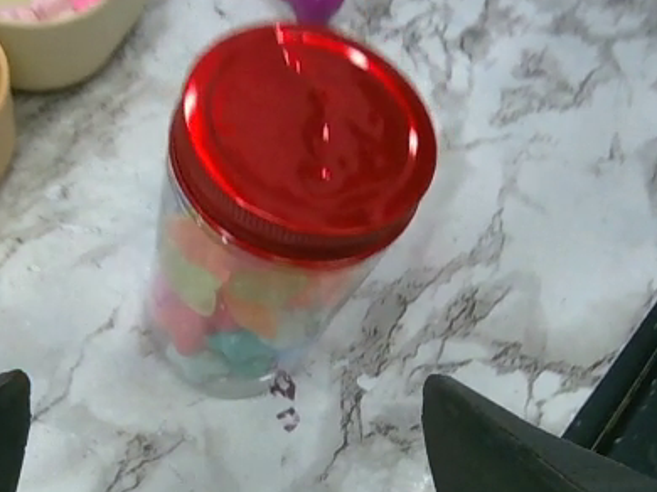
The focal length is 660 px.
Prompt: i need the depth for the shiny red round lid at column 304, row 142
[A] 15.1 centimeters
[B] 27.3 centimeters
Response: A

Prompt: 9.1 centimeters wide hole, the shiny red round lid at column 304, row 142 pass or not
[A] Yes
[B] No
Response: A

